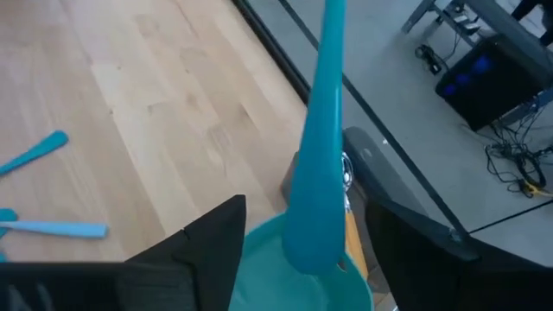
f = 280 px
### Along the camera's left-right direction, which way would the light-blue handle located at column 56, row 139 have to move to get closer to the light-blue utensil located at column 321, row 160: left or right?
right

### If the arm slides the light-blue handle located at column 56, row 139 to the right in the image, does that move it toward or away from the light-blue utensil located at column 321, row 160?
toward

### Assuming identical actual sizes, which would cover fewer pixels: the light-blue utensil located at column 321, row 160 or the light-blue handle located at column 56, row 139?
the light-blue handle

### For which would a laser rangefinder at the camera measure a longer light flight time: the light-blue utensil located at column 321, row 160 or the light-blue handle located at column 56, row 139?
the light-blue handle

